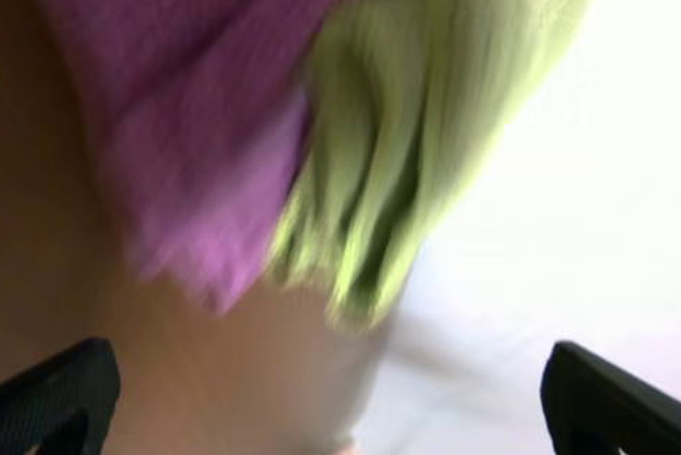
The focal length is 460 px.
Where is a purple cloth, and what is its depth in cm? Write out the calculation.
Pixel: (184, 19)
Edges: (41, 1), (304, 122)
Apparent size = √((304 − 41)² + (122 − 1)²) = 289 px
Real size ≈ 7.1 cm
Distance = focal length × real size ÷ apparent size = 460 × 7.1 ÷ 289 = 11.3 cm
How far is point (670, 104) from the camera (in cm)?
30.2
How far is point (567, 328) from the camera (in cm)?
51.0
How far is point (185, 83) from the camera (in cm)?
11.9
